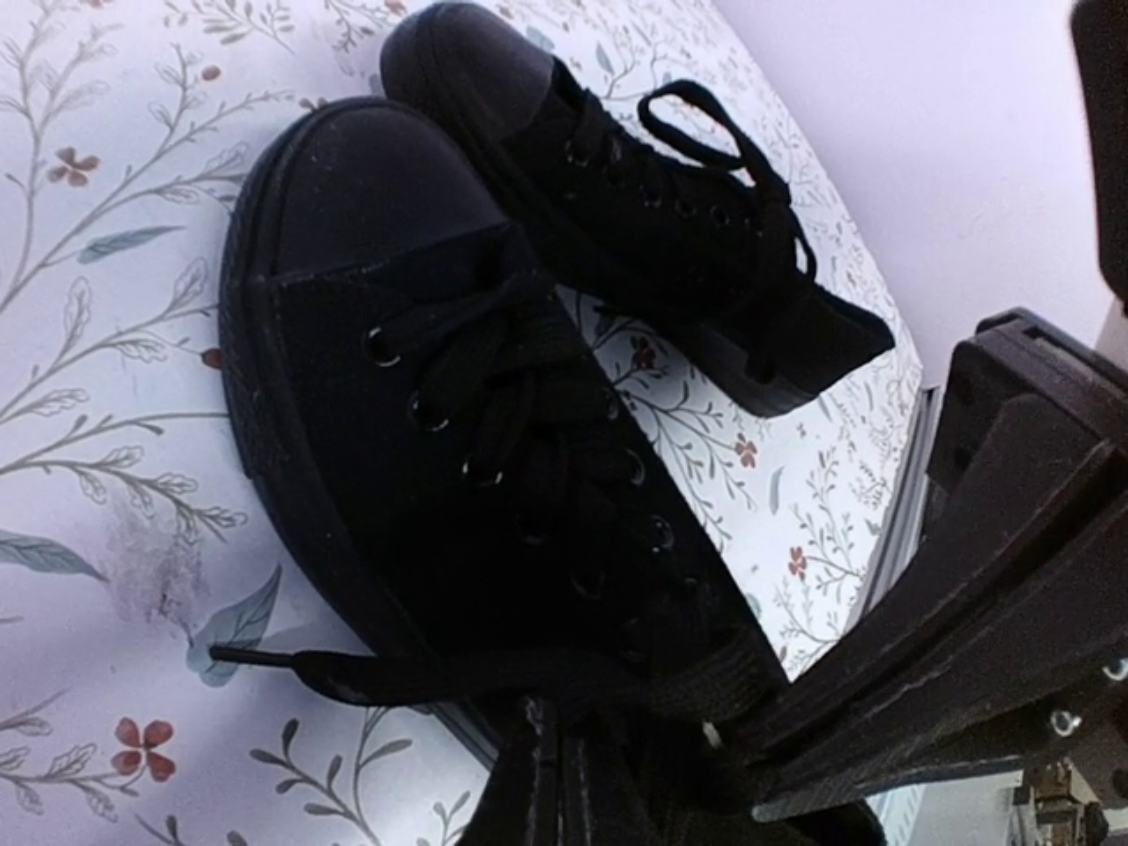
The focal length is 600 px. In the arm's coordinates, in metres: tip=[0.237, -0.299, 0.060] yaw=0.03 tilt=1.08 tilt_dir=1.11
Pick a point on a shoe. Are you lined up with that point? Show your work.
Shoe: at (688, 247)
Going straight down, the gripper lands at: (477, 712)
Error right in the picture ≈ 0.070 m
Error up in the picture ≈ 0.149 m
Picture right, in the arm's axes = (cos(yaw), sin(yaw)) = (cos(0.03), sin(0.03)) = (1.000, 0.030)
Picture up, in the arm's axes = (-sin(yaw), cos(yaw)) = (-0.030, 1.000)
Move = error right × picture right + error up × picture up = 0.070 × (1.000, 0.030) + 0.149 × (-0.030, 1.000) = (0.066, 0.151) m
Target = tip + move = (0.237, -0.299) + (0.066, 0.151) = (0.303, -0.148) m
Length of the move = √(0.066² + 0.151²) = 0.165 m
Lined up (within 0.02 m)? 0.165 ≥ 0.02, so no
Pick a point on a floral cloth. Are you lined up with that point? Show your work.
Floral cloth: at (143, 556)
Going straight down, the gripper lands at: (477, 712)
Error right in the picture ≈ -0.066 m
Error up in the picture ≈ 0.025 m
Picture right, in the arm's axes = (cos(yaw), sin(yaw)) = (cos(0.03), sin(0.03)) = (1.000, 0.030)
Picture up, in the arm's axes = (-sin(yaw), cos(yaw)) = (-0.030, 1.000)
Move = error right × picture right + error up × picture up = -0.066 × (1.000, 0.030) + 0.025 × (-0.030, 1.000) = (-0.067, 0.023) m
Target = tip + move = (0.237, -0.299) + (-0.067, 0.023) = (0.170, -0.276) m
Length of the move = √((-0.067)² + 0.023²) = 0.071 m
Lined up (within 0.02 m)? 0.071 ≥ 0.02, so no
